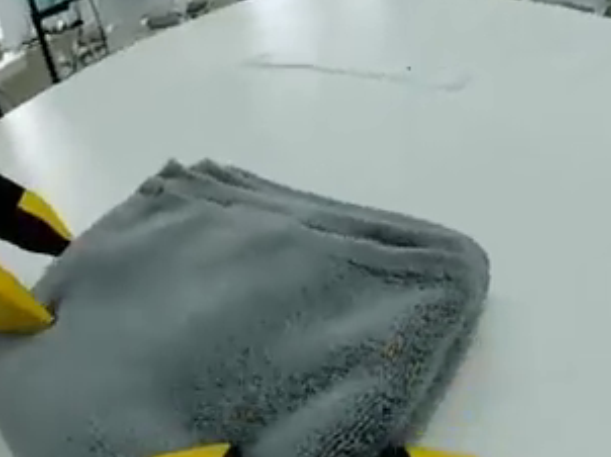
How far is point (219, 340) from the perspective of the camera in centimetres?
14.1

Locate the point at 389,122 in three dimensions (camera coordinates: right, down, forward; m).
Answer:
(0.065, -0.083, 0.322)

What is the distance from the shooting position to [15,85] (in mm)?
1779

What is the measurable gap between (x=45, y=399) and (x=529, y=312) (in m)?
0.20

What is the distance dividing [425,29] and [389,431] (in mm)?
575

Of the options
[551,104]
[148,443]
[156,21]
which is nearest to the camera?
[148,443]

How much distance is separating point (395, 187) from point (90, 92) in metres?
0.55

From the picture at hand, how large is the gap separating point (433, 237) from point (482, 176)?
4.51 inches

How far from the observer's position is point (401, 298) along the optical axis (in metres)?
0.14

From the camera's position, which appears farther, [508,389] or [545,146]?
[545,146]

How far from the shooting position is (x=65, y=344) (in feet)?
0.49

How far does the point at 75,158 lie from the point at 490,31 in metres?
0.56

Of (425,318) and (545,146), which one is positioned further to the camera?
(545,146)

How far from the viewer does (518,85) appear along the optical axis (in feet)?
1.18

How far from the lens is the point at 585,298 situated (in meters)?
0.17

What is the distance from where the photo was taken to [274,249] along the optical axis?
173 mm

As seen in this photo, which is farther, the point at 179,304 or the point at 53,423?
the point at 179,304

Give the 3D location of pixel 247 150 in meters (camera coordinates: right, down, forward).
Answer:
(-0.043, -0.059, 0.318)

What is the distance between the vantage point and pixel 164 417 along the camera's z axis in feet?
0.40

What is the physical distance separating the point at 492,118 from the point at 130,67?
0.59 metres

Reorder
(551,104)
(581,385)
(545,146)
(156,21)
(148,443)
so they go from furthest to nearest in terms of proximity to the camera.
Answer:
(156,21)
(551,104)
(545,146)
(581,385)
(148,443)

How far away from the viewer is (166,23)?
2959 millimetres

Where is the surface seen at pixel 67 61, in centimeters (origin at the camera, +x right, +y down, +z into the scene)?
(-128.7, -93.6, 195.4)
